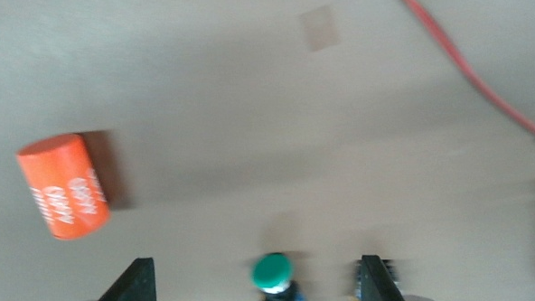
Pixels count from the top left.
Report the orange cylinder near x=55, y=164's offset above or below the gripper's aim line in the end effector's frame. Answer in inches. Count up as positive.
1.1
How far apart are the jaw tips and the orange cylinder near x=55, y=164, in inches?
8.2
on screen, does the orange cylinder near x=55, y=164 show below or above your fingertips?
above
